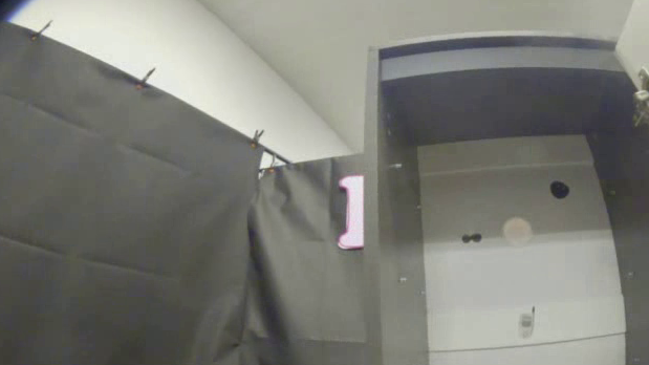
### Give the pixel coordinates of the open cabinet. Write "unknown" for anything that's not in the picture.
523,297

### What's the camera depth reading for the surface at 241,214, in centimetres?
about 128.2 centimetres

